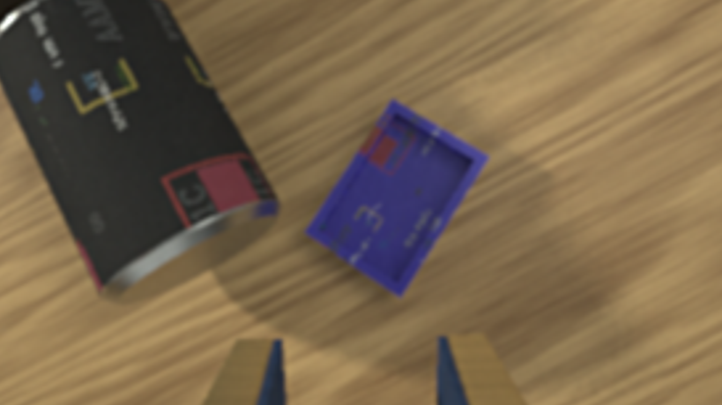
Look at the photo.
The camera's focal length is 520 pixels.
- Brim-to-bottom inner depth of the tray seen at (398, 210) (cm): 0.9
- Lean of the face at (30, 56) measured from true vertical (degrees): 77
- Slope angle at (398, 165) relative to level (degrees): 0
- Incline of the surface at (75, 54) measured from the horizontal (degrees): 10
